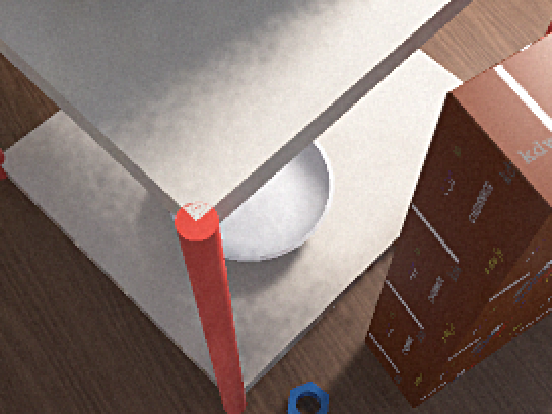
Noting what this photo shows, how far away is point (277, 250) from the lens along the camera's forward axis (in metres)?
0.550

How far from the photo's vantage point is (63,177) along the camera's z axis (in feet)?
1.964

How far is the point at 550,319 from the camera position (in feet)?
1.860

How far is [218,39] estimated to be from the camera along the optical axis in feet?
1.051

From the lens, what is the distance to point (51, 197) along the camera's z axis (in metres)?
0.591

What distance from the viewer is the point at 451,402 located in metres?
0.541

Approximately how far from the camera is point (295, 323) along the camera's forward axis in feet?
1.800

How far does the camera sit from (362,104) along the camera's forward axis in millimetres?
627

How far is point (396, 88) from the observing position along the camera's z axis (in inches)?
24.94
